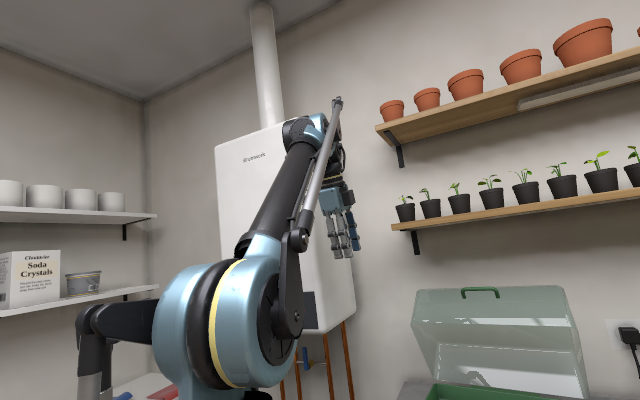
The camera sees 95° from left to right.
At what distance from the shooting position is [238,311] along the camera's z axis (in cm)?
23.5

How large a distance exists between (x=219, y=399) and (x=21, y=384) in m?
1.51

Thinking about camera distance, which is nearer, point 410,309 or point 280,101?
point 410,309

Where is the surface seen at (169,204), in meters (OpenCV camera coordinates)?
(-0.851, 0.025, 1.670)

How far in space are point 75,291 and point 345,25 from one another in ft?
5.22

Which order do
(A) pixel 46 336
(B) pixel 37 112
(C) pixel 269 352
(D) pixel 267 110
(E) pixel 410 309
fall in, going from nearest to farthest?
(C) pixel 269 352
(E) pixel 410 309
(D) pixel 267 110
(A) pixel 46 336
(B) pixel 37 112

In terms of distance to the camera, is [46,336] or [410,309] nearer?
[410,309]

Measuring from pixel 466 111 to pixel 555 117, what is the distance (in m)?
0.28

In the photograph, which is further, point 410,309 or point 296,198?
point 410,309

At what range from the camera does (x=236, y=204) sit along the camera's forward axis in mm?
1065

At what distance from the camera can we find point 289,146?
57.3 centimetres

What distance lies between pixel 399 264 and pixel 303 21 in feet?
3.80

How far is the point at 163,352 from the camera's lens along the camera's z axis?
24.9 centimetres

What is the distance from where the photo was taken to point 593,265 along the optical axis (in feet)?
2.72

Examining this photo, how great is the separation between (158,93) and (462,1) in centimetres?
166.5

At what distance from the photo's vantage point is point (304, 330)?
2.943ft

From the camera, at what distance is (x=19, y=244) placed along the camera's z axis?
48.75 inches

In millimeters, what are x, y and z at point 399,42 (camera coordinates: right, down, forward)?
(309, -611, 1147)

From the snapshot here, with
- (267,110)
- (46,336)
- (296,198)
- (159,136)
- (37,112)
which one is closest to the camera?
(296,198)

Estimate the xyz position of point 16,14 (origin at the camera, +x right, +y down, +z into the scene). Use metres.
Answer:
(-1.190, -0.728, 1.159)

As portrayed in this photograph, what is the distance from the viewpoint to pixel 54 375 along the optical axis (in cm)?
126.0

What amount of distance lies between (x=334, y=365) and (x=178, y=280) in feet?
3.45

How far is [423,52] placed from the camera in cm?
110.1
